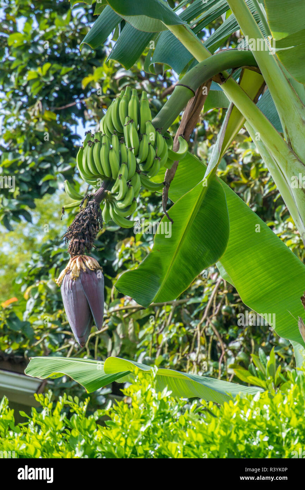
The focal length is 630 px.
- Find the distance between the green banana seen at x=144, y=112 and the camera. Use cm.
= 208.6
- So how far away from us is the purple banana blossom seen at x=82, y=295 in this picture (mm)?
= 2020
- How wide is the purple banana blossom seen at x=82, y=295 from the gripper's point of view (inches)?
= 5.2
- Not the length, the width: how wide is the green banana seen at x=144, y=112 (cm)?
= 3.6
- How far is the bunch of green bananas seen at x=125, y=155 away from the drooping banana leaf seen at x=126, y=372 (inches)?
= 34.3
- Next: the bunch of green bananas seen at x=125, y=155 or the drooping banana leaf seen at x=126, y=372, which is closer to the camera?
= bunch of green bananas
